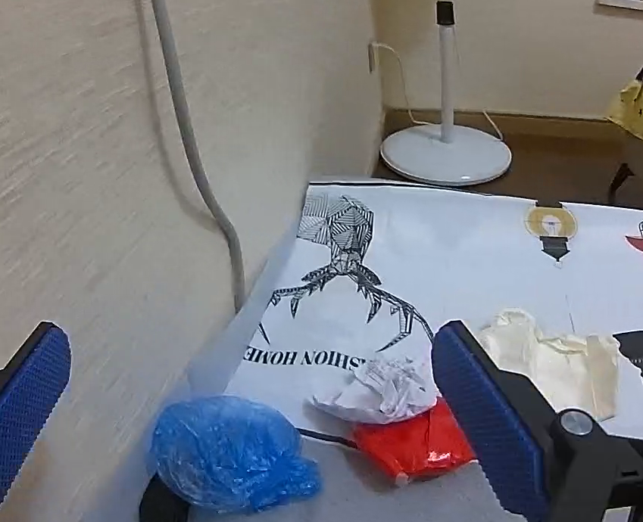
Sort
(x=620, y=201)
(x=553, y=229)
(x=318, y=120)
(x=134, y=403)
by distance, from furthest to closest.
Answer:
(x=620, y=201)
(x=318, y=120)
(x=553, y=229)
(x=134, y=403)

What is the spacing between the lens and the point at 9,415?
0.249 ft

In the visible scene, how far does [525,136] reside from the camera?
1.43 metres

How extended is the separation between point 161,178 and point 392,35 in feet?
4.32

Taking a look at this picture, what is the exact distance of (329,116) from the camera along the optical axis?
0.69 metres

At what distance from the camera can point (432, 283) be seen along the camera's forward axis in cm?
44.4

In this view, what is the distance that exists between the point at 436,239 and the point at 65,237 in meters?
0.39

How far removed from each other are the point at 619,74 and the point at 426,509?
62.10 inches

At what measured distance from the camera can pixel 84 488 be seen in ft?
0.65

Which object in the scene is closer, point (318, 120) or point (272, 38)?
point (272, 38)

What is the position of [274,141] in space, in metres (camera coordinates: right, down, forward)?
(-0.044, -0.115, 0.438)

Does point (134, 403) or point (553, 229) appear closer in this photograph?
point (134, 403)

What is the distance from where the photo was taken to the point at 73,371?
19.0 cm

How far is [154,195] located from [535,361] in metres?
0.32

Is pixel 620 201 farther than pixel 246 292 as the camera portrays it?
Yes

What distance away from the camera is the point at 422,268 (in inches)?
18.08

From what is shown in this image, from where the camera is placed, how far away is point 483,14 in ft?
4.07

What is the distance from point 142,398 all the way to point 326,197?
1.155 feet

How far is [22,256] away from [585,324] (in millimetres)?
424

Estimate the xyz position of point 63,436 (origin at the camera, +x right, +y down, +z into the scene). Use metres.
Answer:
(-0.115, 0.086, 0.183)

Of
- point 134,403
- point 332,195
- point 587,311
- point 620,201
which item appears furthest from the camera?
point 620,201

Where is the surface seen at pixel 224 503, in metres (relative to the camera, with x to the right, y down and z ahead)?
(-0.050, 0.142, 0.240)

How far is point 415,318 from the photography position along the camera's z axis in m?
0.41
